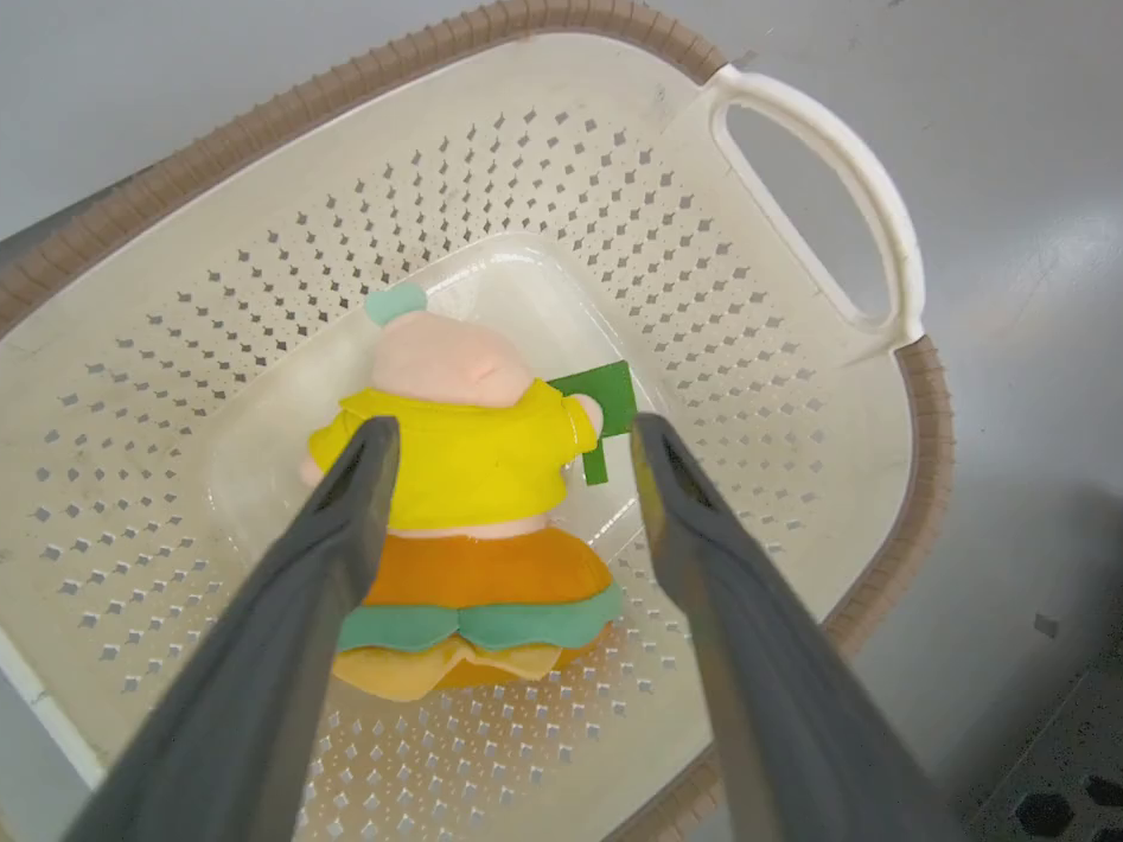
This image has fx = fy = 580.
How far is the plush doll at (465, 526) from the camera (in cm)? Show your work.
Physical span: about 16.1 cm
Opposite edges: (432, 313), (490, 682)
Span in pixels = sqrt((490 - 432)^2 + (682 - 313)^2) = 374 px
Distance = focal length * physical span / span in pixels = 580 * 16.1 / 374 = 25.0 cm
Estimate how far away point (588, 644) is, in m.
0.24
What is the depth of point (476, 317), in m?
0.33
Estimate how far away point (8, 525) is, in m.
0.18
